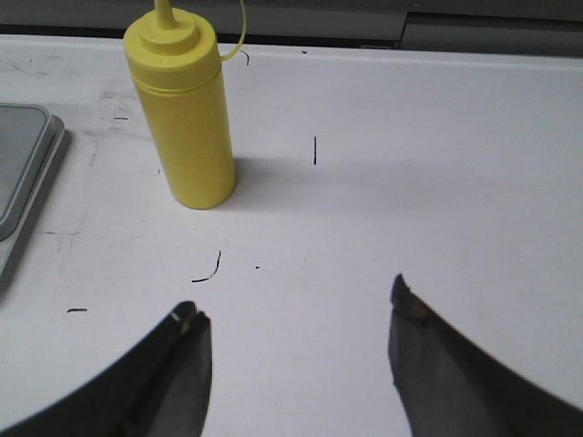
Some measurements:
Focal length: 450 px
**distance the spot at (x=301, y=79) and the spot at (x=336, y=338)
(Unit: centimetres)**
30.3 cm

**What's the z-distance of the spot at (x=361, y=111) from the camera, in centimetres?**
Somewhere near 49.3 cm.

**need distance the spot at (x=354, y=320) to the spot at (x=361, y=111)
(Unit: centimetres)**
Estimated: 23.8 cm.

